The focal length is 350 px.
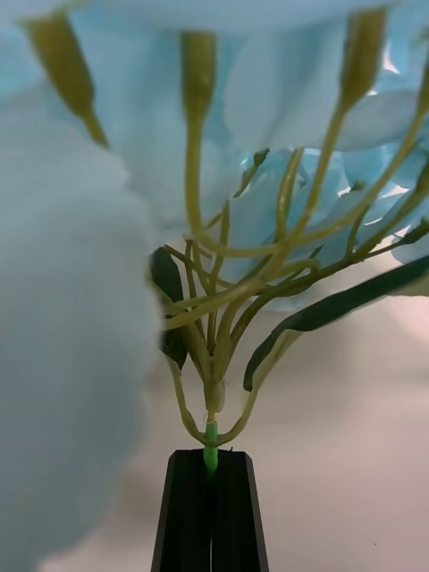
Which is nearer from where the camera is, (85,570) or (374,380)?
(85,570)

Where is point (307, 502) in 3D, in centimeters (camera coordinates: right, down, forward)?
(3.7, 8.4, 13.4)

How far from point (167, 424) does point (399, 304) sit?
0.118 metres

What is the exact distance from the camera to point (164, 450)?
0.412 ft

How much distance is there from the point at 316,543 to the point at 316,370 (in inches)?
2.55

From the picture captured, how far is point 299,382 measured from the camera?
0.143m

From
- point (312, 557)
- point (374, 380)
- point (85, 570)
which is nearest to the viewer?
point (85, 570)

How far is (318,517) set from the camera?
0.134 m

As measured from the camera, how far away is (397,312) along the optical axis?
0.535 feet

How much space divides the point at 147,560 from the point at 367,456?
0.306 ft

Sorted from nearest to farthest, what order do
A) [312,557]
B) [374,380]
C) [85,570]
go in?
1. [85,570]
2. [312,557]
3. [374,380]

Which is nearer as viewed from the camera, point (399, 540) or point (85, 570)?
point (85, 570)

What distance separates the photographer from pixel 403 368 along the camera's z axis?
6.22 inches

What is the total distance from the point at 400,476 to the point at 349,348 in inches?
2.28

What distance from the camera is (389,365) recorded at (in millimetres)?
156

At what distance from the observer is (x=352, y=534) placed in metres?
0.137

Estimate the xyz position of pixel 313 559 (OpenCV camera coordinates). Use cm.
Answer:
(3.8, 10.3, 13.1)

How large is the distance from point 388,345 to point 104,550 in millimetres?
137

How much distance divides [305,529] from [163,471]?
6.0 cm

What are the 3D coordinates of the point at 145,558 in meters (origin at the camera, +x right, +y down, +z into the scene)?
(-0.023, 0.091, 0.116)

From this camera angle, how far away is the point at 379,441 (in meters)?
0.148

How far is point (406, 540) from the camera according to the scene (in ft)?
0.467
